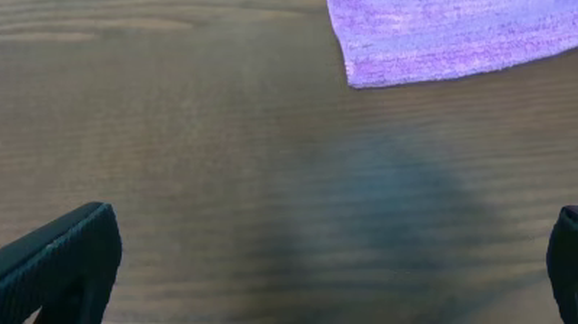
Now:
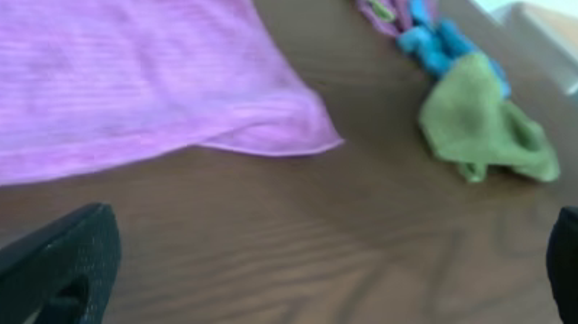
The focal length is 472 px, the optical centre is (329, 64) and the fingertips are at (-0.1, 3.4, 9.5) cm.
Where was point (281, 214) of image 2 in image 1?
out of view
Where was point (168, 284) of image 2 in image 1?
out of view
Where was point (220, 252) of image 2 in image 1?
out of view
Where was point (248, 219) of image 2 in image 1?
out of view
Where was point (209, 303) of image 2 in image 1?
out of view
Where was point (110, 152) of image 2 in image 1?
[511, 50]
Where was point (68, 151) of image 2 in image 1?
[473, 49]
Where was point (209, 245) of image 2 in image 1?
out of view
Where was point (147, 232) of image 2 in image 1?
[560, 129]
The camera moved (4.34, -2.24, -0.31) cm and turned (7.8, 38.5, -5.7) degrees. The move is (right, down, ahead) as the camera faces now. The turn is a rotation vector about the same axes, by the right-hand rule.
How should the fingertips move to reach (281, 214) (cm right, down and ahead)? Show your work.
In image 1: out of view, so can't triangulate
Depth ≈ 33.6 cm
Right of the camera = (x - centre x) * depth / focal length = (281 - 329) * 33.6 / 472 = -3.4 cm
Down from the camera = (y - centre y) * depth / focal length = (214 - 64) * 33.6 / 472 = 10.7 cm
Offset = (right, down, depth) - fingertips = (-3.4, 10.7, 33.6) - (-0.1, 3.4, 9.5) = (-3.3, 7.3, 24.1) cm
Between the fingers? no
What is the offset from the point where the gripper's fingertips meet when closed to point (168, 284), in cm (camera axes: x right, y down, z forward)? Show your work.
In image 1: out of view, so can't triangulate
Depth ≈ 25.8 cm
Right of the camera = (x - centre x) * depth / focal length = (168 - 329) * 25.8 / 472 = -8.8 cm
Down from the camera = (y - centre y) * depth / focal length = (284 - 64) * 25.8 / 472 = 12.0 cm
Offset = (right, down, depth) - fingertips = (-8.8, 12.0, 25.8) - (-0.1, 3.4, 9.5) = (-8.7, 8.6, 16.3) cm
Between the fingers? no
